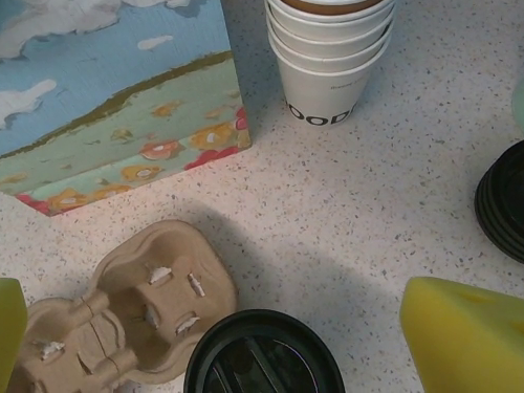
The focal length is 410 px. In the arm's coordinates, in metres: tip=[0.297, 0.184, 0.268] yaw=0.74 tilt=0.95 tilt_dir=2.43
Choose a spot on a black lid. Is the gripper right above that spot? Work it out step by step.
Black lid: pixel (259, 350)
Going straight down, the gripper lands at: (258, 334)
Gap right in the picture ≈ 0.000 m
Gap up in the picture ≈ -0.008 m
Picture right, in the arm's axes = (cos(yaw), sin(yaw)) = (cos(0.74), sin(0.74)) = (0.738, 0.674)
Picture up, in the arm's axes = (-sin(yaw), cos(yaw)) = (-0.674, 0.738)
Move = gap right × picture right + gap up × picture up = 0.000 × (0.738, 0.674) + (-0.008) × (-0.674, 0.738) = (0.005, -0.006) m
Goal = tip + move = (0.297, 0.184) + (0.005, -0.006) = (0.302, 0.178) m
Distance to move = √(0.005² + (-0.006)²) = 0.008 m
Lined up (within 0.02 m)? 0.008 < 0.02, so yes
